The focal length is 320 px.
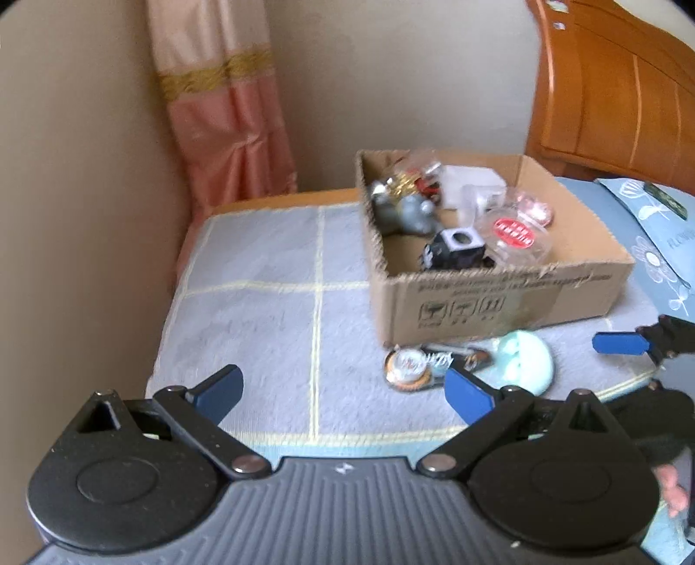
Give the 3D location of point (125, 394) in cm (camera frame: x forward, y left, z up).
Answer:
(44.2, 37.4, -17.6)

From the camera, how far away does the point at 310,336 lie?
0.891ft

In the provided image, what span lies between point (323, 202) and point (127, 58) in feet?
1.53

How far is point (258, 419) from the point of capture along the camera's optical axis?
0.716 ft

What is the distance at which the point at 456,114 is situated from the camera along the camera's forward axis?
2.646 feet

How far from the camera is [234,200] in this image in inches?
24.76

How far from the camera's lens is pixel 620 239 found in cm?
52.9

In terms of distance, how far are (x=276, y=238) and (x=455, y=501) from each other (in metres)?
0.35

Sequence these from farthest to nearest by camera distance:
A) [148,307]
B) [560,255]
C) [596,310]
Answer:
1. [148,307]
2. [560,255]
3. [596,310]

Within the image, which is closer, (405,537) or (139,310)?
(405,537)

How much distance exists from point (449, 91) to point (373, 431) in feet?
2.98

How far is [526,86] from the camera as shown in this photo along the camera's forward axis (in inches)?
28.05

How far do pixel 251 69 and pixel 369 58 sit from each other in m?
0.37

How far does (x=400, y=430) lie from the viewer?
0.692 feet

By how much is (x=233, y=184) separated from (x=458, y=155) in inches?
17.57

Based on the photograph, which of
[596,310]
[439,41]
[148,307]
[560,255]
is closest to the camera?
[596,310]

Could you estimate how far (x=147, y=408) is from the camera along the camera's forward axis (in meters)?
0.08

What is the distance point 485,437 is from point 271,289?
0.871 feet

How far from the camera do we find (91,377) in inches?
14.35

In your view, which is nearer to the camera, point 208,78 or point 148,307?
point 208,78

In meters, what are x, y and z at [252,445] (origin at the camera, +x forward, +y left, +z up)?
(0.203, 0.065, -0.108)

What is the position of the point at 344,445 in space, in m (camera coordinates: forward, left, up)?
(0.205, 0.000, -0.105)
